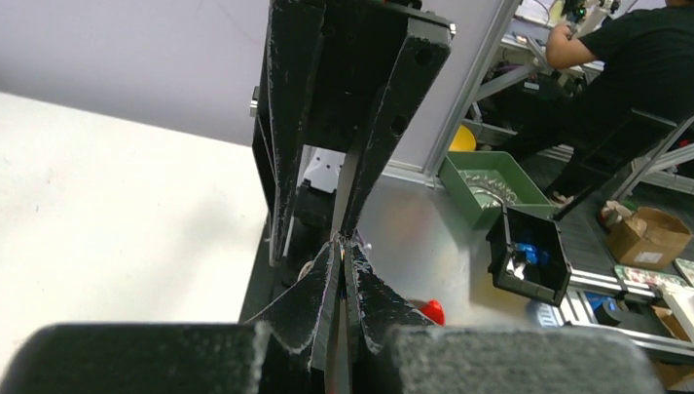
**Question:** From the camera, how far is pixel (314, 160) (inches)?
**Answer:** 24.8in.

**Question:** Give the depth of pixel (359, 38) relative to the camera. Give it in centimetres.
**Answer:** 18.8cm.

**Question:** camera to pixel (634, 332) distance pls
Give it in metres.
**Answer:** 0.759m.

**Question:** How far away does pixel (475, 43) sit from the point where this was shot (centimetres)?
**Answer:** 79.4cm.

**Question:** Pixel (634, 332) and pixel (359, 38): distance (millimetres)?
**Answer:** 835mm.

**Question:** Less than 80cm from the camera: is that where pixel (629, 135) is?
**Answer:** No.

